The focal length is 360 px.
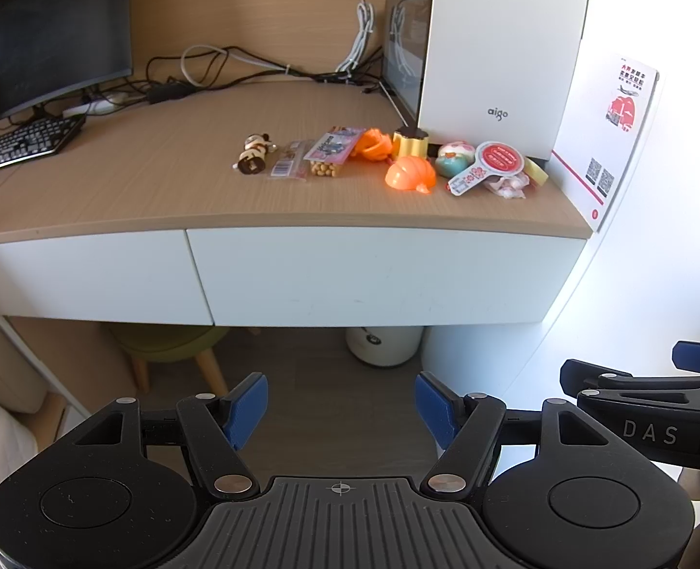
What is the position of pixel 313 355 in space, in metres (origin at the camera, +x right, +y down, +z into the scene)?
(-0.117, 0.230, 1.165)

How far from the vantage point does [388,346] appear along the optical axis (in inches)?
42.02

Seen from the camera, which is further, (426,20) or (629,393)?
(426,20)

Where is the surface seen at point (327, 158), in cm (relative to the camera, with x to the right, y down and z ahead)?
(-2.4, -14.0, 38.7)

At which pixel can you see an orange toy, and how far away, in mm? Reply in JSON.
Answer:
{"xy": [409, 175], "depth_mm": 381}

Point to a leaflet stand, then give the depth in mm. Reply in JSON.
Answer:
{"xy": [610, 141], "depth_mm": 319}

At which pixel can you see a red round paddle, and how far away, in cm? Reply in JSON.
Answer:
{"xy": [488, 163], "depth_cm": 39.4}

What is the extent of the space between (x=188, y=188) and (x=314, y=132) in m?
0.226

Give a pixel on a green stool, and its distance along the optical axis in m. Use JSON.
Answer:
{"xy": [169, 345], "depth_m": 0.796}

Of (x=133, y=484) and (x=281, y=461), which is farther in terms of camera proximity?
(x=281, y=461)

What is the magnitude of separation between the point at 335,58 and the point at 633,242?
0.699 m

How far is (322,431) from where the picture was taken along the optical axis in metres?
0.992

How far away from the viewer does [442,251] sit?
1.286ft

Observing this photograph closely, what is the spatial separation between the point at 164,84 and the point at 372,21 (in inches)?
18.84

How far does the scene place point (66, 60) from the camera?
1.589ft

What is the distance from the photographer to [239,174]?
39.6 cm

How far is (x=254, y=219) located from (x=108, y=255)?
19.2cm

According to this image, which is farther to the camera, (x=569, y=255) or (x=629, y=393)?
(x=569, y=255)

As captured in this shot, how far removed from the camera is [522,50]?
0.346m

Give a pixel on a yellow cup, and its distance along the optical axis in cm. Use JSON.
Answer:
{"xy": [411, 141], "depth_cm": 40.3}

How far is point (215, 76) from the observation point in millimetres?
675

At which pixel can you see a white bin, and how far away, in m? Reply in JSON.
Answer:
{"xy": [384, 345], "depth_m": 1.067}

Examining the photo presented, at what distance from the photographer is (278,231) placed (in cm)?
36.1
